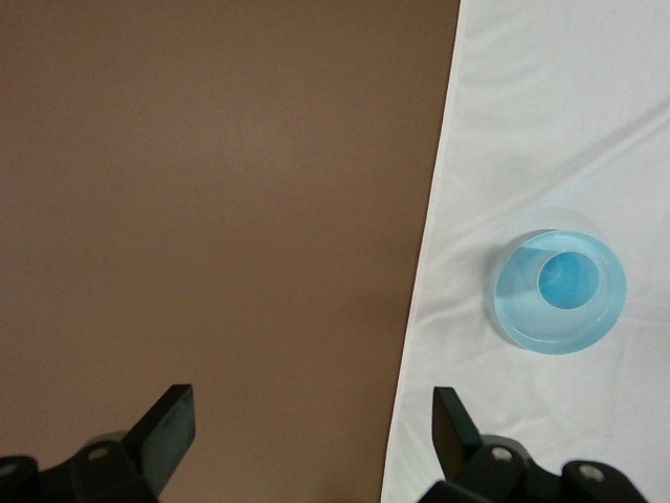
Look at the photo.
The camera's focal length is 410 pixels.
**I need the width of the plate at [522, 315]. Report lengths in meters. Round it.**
0.19 m

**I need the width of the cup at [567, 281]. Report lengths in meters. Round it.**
0.19 m

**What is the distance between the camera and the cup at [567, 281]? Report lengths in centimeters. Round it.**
57 cm

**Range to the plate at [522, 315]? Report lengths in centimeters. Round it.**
60 cm

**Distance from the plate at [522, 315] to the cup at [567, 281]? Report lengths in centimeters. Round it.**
8 cm

